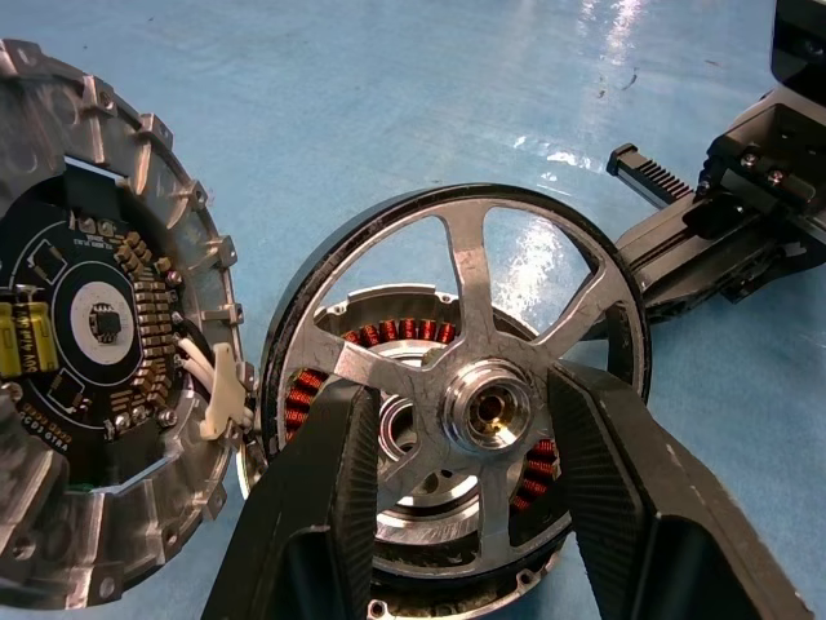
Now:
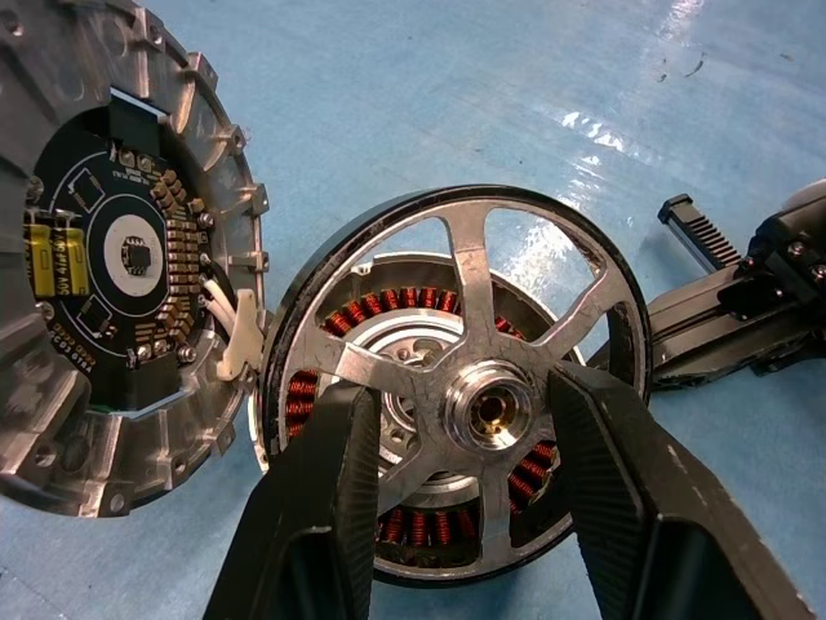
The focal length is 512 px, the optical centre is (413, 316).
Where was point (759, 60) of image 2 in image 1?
[687, 67]
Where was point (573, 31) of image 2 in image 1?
[511, 63]
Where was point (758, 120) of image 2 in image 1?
[697, 120]
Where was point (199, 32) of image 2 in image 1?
[155, 109]
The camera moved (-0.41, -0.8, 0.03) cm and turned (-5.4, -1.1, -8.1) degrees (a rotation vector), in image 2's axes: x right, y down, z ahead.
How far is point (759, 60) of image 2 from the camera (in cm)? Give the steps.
In image 1: (687, 67)
Lens distortion: small
Corrected for the turn = (687, 67) rotated by (5.4, 1.1, 8.1) degrees = (752, 47)
Disparity in y = 47 - 60 = -13 px
Pixels from centre = 47 - 316 = -269 px
Depth = (focal length * move down - pixels from centre * move ahead) / disparity = (512 * (-0.8) - (-269) * 0.03) / (-13) = (-409.6 - (-8.07)) / (-13) = -401.53 / (-13) = 30.9 cm
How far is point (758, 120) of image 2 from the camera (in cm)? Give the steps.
In image 1: (697, 120)
Lens distortion: small
Corrected for the turn = (697, 120) rotated by (5.4, 1.1, 8.1) degrees = (751, 106)
Disparity in y = 106 - 120 = -14 px
Pixels from centre = 106 - 316 = -210 px
Depth = (focal length * move down - pixels from centre * move ahead) / disparity = (512 * (-0.8) - (-210) * 0.03) / (-14) = (-409.6 - (-6.3)) / (-14) = -403.3 / (-14) = 28.8 cm
